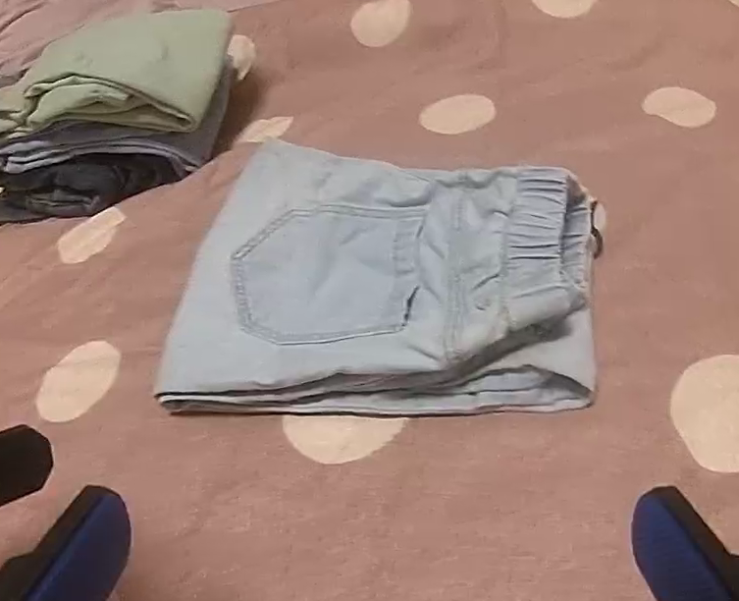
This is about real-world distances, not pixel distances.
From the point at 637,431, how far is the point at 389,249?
17.1cm

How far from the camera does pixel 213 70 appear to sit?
518mm

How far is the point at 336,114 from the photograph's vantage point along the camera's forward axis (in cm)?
56.2

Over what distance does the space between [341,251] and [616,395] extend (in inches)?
6.92

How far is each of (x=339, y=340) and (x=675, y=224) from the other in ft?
0.763

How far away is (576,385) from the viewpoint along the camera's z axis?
0.281 metres

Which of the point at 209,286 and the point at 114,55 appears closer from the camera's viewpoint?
the point at 209,286

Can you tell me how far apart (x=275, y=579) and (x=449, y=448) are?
101mm

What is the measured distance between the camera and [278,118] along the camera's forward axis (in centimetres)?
58.9

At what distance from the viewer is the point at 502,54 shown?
544mm

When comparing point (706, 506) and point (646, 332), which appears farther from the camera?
point (646, 332)

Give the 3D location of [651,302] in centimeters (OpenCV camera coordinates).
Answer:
(15.9, 0.0, 31.5)

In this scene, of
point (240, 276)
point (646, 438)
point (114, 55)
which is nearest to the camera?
point (646, 438)

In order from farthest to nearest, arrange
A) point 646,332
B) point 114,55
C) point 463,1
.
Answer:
point 463,1, point 114,55, point 646,332

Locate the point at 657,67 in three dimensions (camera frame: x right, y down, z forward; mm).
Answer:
(266, -221, 487)

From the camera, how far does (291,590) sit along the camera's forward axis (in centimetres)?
23.7

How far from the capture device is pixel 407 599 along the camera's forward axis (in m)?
0.224

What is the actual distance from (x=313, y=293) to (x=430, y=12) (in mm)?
391

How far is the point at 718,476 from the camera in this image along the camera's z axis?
0.229 metres

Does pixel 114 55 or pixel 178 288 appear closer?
pixel 178 288

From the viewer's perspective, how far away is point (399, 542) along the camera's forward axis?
0.244 meters

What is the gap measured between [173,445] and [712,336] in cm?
29.9

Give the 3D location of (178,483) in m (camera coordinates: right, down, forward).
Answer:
(-0.100, 0.094, 0.291)
